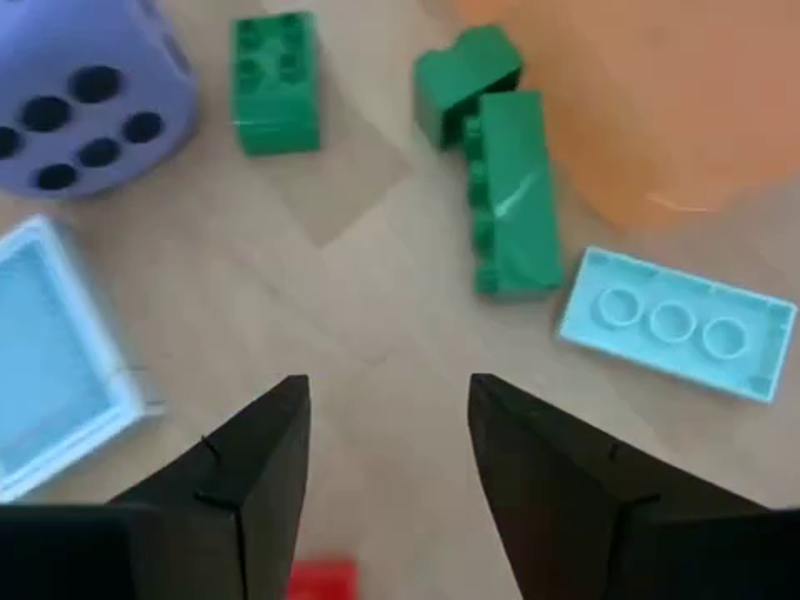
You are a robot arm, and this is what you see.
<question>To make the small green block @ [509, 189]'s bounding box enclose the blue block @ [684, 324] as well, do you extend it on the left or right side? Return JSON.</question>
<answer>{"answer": "right"}</answer>
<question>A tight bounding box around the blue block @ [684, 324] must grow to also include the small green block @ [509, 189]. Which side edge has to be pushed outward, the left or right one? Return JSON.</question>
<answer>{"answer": "left"}</answer>
